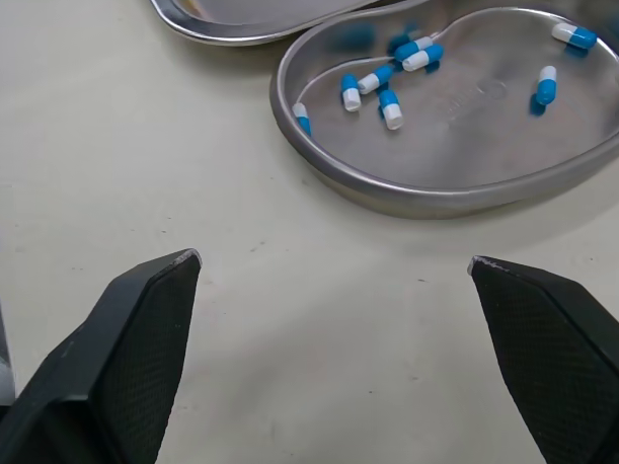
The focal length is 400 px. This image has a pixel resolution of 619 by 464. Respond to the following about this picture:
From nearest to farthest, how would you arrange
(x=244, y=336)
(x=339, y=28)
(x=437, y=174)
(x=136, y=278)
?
(x=136, y=278) → (x=244, y=336) → (x=437, y=174) → (x=339, y=28)

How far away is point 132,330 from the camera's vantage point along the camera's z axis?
0.06 m

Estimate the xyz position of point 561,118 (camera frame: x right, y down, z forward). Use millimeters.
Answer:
(109, -49, 170)

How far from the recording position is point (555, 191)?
0.15 m

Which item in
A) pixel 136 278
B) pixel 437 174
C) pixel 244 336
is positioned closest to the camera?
pixel 136 278

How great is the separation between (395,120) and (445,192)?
5.2cm

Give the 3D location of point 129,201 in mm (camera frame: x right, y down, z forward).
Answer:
(-75, -13, 162)

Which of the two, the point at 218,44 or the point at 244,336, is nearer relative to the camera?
the point at 244,336

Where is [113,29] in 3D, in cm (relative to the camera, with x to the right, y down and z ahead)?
(-11.0, -11.4, 22.1)

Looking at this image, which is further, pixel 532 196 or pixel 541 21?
pixel 541 21

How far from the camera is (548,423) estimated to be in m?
0.07

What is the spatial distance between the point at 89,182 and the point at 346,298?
0.12 meters

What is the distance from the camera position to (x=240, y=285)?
5.52 inches

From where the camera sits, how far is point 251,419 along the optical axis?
0.12m

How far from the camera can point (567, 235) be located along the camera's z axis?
0.465ft

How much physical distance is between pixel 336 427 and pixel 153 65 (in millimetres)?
190

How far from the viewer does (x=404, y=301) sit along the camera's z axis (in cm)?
13.3

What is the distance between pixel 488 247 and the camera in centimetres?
14.0

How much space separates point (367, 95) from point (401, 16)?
0.04 meters

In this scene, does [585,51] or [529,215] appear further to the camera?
[585,51]

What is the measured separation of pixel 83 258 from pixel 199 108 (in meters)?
0.08

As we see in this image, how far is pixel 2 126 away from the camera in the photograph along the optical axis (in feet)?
0.62

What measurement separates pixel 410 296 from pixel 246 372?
0.06 m
